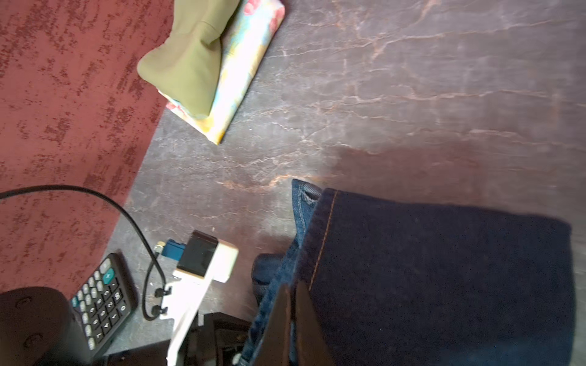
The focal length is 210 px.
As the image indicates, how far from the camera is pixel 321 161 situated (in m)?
0.257

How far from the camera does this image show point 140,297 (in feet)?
1.099

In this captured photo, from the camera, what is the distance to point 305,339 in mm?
63

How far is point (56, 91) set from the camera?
0.338 metres

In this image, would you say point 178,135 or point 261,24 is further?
point 178,135

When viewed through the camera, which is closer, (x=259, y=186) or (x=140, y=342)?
(x=259, y=186)

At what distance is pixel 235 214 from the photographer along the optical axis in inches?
11.58

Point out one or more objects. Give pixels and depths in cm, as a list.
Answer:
- calculator (101,304): 33.8 cm

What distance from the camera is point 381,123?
0.237 m

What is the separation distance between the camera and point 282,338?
64 mm

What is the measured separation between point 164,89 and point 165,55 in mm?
59

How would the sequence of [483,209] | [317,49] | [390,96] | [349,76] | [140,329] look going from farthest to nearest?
[140,329] → [317,49] → [349,76] → [390,96] → [483,209]

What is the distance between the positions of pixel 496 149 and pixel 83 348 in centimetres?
35.2

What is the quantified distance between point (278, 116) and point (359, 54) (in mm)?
129

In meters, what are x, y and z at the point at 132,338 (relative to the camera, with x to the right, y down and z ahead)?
(-0.247, 0.233, 0.323)

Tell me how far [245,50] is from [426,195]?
0.988ft

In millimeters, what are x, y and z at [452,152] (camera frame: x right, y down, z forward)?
(162, -25, 203)

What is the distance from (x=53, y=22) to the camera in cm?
31.7
